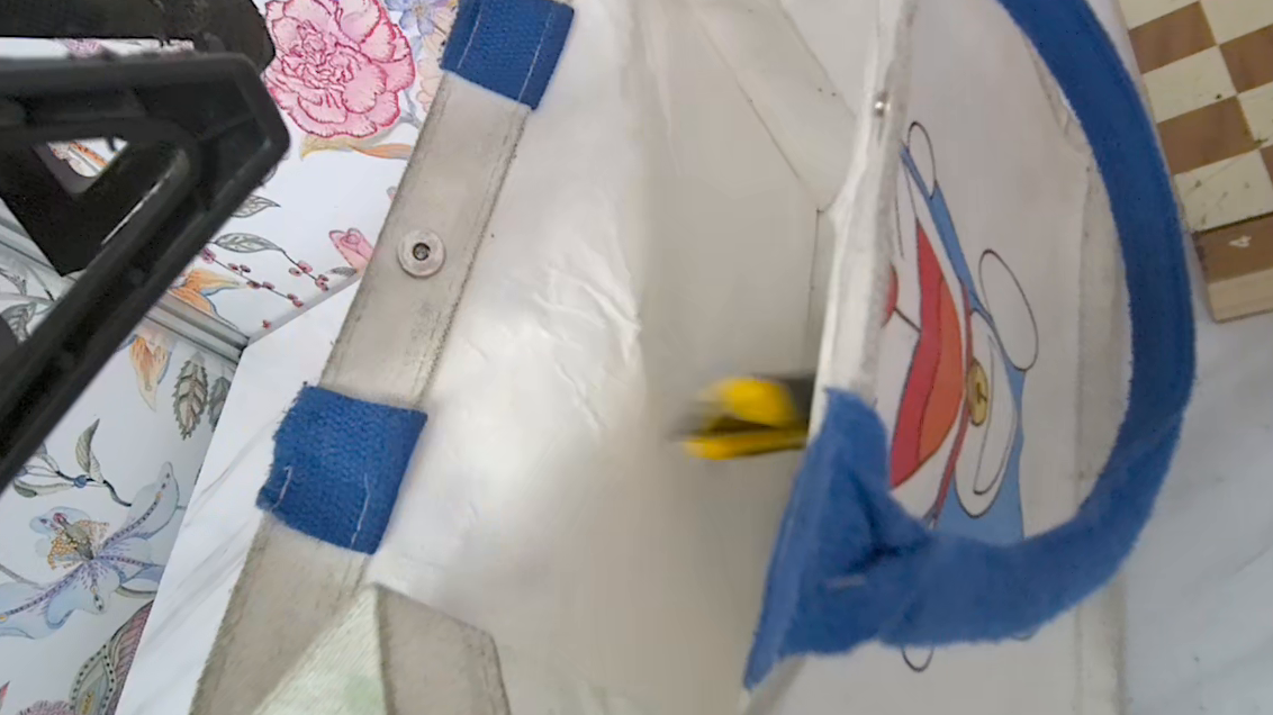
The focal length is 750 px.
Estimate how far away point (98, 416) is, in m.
0.841
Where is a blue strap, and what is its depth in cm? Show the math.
Position in the image: (509, 25)
Edge pixels: (456, 16), (558, 59)
Apparent size = √((558 - 456)² + (59 - 16)²) = 111 px
Real size ≈ 3.8 cm
Depth = focal length × real size / apparent size = 750 × 3.8 / 111 = 25.7 cm
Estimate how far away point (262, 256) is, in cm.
84.7
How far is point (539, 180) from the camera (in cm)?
26.3
